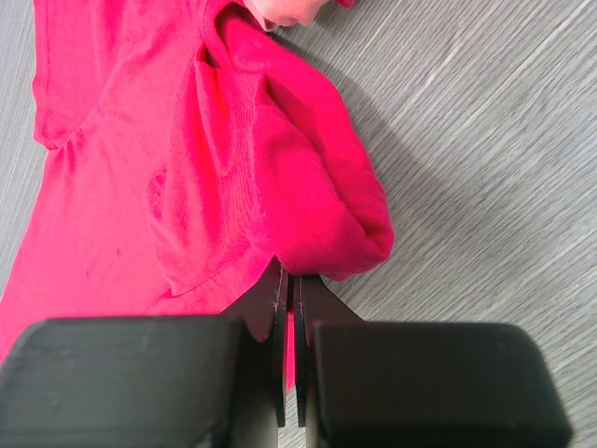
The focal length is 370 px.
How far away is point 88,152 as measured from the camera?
332 millimetres

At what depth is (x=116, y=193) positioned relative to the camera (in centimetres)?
31.9

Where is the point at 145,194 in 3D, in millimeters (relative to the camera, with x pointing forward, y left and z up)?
(295, 126, 23)

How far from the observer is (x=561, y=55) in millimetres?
152

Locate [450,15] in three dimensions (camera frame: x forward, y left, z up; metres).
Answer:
(0.173, -0.072, 0.099)

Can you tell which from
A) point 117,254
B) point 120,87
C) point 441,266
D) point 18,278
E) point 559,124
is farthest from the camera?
point 18,278

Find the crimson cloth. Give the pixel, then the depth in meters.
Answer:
[280,187], 0.142 meters

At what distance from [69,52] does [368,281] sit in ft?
1.093

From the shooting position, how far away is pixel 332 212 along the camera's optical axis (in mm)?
135

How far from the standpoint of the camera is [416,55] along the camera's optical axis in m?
0.182

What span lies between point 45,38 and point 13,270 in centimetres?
26.2

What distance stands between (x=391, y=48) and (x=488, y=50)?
0.152ft

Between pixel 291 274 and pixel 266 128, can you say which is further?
pixel 266 128

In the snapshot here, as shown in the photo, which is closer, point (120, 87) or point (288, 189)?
point (288, 189)

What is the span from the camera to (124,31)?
0.282 meters

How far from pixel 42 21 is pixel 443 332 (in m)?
0.441

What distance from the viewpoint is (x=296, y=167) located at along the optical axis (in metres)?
0.149

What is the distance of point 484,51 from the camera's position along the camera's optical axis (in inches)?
6.56
